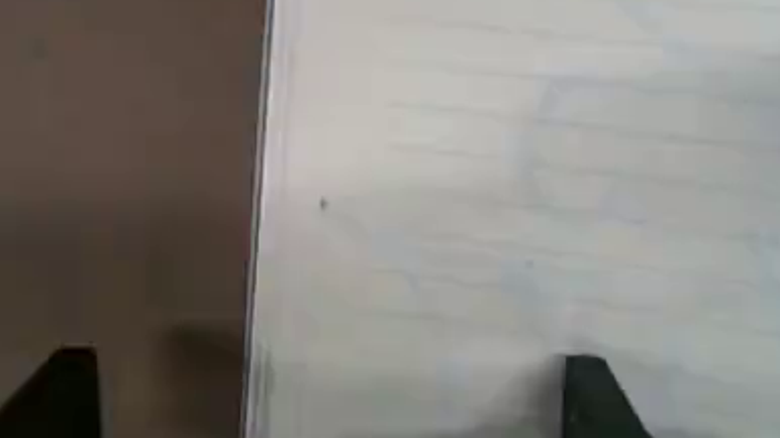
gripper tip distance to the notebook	3.2 inches
